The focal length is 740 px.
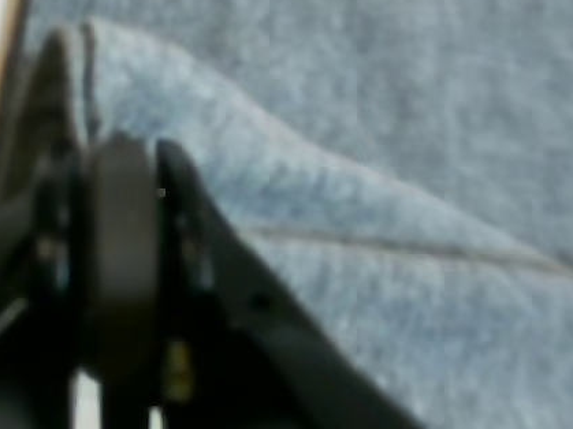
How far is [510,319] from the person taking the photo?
195 millimetres

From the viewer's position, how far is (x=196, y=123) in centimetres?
17.0

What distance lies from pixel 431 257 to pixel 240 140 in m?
0.055

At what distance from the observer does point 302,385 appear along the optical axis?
0.075 metres

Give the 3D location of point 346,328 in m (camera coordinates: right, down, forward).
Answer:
(0.013, 0.027, 0.180)

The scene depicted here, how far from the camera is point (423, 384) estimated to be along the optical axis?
18.7 centimetres

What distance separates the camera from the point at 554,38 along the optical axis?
227mm

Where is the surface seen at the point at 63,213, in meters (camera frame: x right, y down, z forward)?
(-0.031, 0.000, 0.100)

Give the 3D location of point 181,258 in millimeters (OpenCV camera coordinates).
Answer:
(-14, 6, 98)

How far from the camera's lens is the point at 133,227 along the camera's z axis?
10.0 centimetres

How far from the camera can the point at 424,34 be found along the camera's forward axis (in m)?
0.214

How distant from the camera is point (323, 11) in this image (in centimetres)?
20.6

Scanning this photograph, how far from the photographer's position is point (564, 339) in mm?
201
